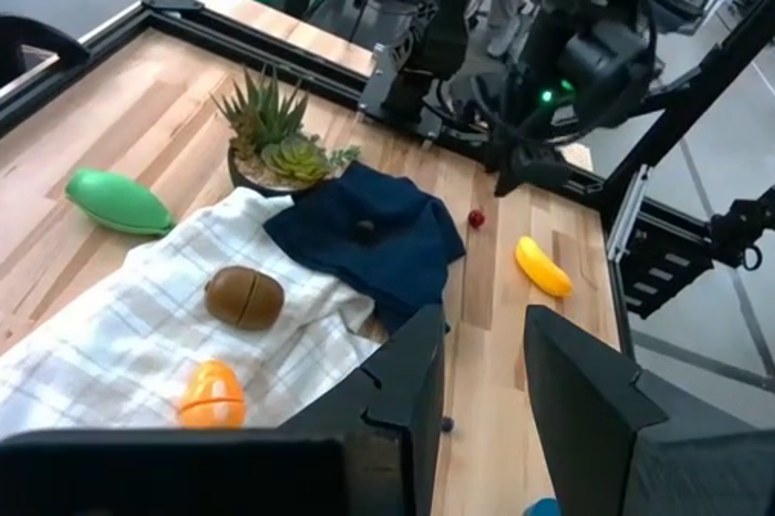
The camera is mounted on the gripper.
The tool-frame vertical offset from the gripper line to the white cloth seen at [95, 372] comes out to 15.7 cm down.
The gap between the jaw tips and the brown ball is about 36.8 cm.
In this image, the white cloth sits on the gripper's left.
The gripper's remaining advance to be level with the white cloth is 21.1 cm.
